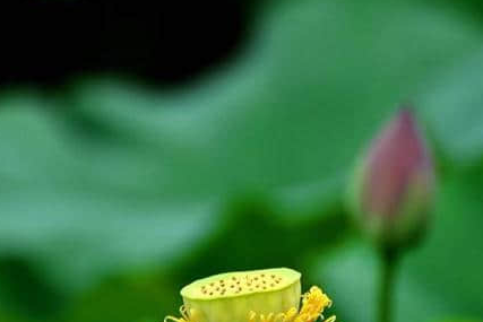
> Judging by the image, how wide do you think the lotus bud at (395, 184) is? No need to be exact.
39 mm
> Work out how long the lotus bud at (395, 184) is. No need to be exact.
68 mm
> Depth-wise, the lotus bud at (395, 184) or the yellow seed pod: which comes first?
The yellow seed pod
